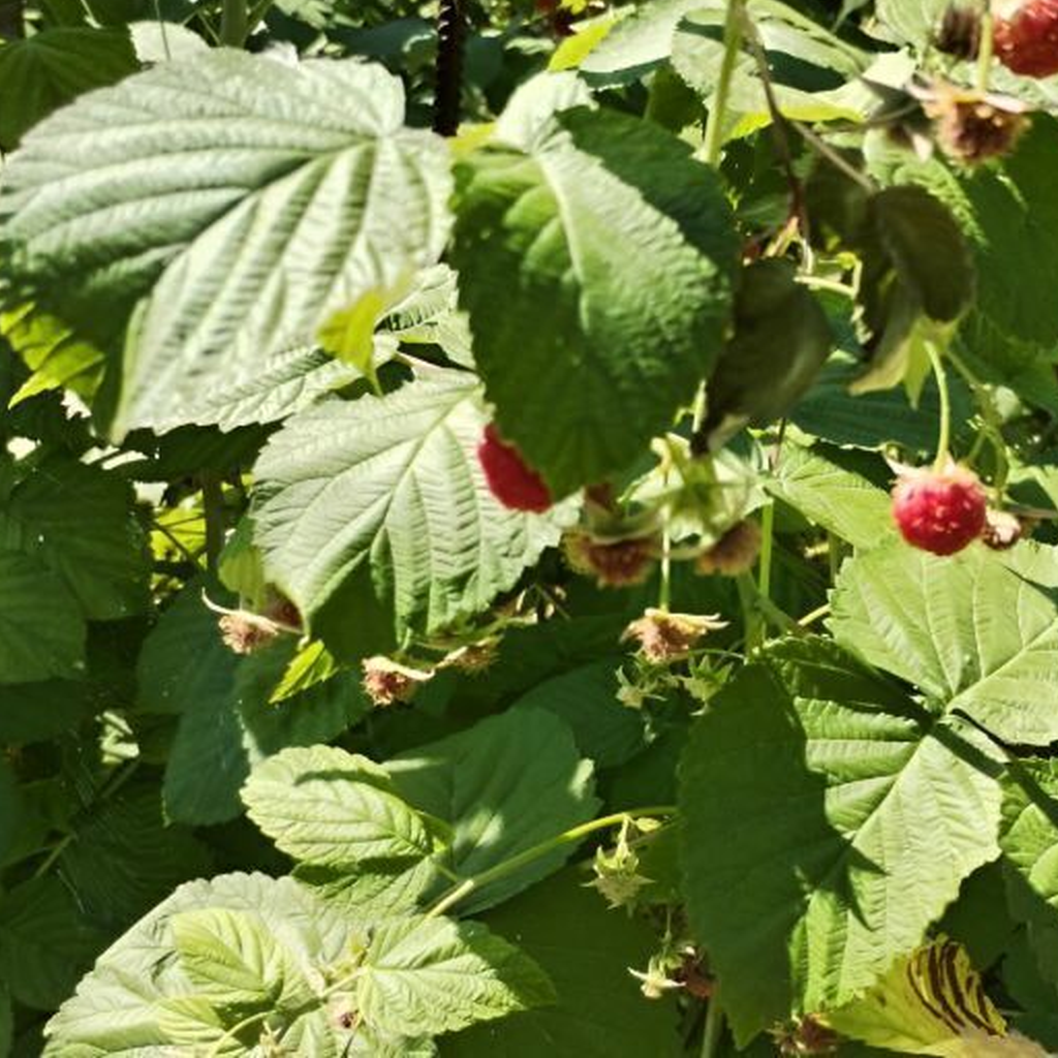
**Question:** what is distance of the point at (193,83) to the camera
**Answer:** That's 46.1 centimeters.

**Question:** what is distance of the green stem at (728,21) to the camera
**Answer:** That's 46.6 centimeters.

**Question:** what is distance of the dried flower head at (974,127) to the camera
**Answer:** That's 44.9 centimeters.

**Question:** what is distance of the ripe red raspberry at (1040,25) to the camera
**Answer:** That's 45.9 centimeters.

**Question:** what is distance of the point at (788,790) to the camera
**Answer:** That's 56.5 centimeters.

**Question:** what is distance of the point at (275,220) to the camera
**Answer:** That's 43.9 centimeters.

